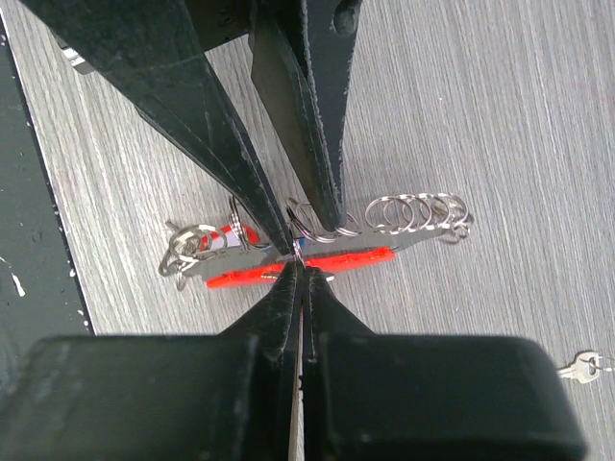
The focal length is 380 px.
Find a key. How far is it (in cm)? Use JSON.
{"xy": [583, 370], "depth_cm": 28.1}
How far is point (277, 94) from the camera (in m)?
0.117
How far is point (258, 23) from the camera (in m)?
0.099
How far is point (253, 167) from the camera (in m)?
0.106
